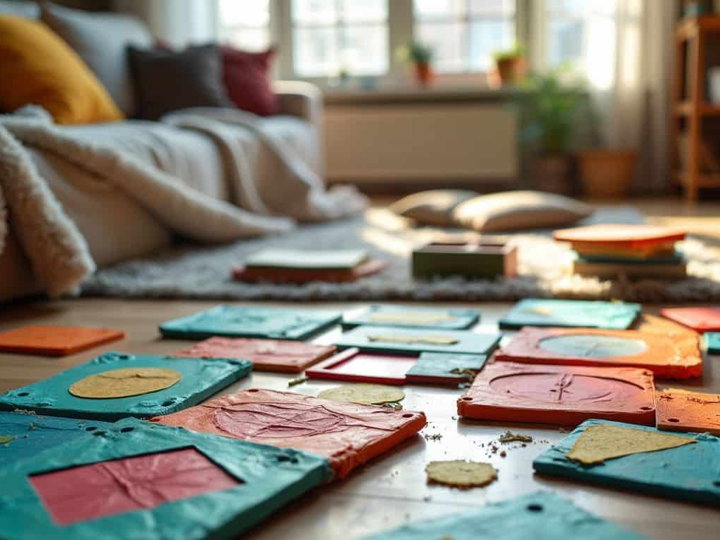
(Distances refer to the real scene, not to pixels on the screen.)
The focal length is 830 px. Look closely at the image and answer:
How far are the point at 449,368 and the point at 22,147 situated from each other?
1.12 meters

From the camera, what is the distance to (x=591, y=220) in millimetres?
2996

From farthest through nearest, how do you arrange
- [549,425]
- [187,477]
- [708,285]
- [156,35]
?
[156,35] → [708,285] → [549,425] → [187,477]

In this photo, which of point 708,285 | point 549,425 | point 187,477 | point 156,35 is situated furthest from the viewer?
point 156,35

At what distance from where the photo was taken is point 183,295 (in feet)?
6.10

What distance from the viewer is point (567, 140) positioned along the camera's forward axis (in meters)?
4.26

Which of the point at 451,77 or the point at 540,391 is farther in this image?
the point at 451,77

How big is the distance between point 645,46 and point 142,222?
2.92 m

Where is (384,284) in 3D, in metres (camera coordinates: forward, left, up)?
(1.86, -0.05, -0.03)

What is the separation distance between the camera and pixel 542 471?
0.85 metres

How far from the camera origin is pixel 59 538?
684 mm

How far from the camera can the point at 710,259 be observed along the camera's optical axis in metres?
2.12

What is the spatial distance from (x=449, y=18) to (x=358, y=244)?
2352 mm

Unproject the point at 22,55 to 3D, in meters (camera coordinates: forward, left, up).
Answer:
(2.40, 0.96, 0.61)

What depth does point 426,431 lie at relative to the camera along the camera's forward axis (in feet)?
3.24

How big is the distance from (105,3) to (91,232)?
243 centimetres

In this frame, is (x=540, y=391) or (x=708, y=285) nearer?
(x=540, y=391)

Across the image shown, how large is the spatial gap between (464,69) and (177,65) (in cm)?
186

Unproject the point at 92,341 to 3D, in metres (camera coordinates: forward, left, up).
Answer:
(1.45, 0.46, -0.12)

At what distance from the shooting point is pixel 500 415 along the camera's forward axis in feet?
3.33

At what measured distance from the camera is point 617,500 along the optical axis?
78 centimetres

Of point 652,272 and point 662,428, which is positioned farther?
point 652,272

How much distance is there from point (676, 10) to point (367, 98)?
1.65 meters
